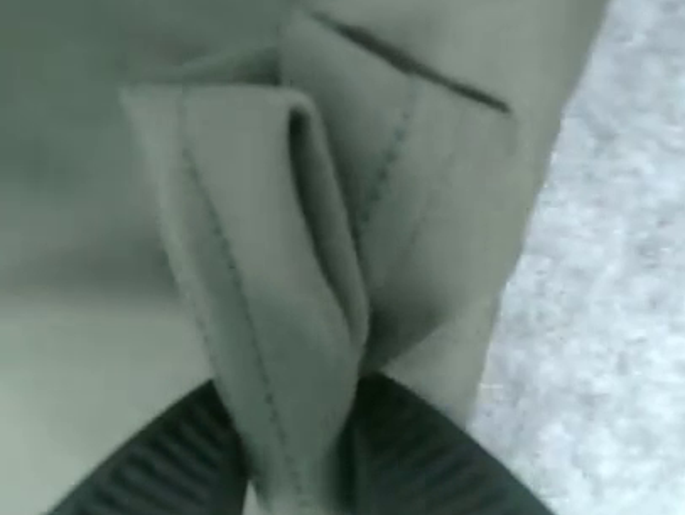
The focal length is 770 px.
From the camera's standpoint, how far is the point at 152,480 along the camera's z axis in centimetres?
10.7

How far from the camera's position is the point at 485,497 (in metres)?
0.103

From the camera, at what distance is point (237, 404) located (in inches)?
5.01

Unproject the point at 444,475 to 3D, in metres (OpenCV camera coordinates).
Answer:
(0.014, 0.030, 0.109)

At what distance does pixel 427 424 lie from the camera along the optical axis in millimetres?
121

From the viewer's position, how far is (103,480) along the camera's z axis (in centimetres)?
10.6

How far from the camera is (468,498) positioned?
0.103m

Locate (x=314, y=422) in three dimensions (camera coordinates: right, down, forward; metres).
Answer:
(-0.005, 0.028, 0.129)

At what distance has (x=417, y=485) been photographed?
10.7 centimetres

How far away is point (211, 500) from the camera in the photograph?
10.6cm
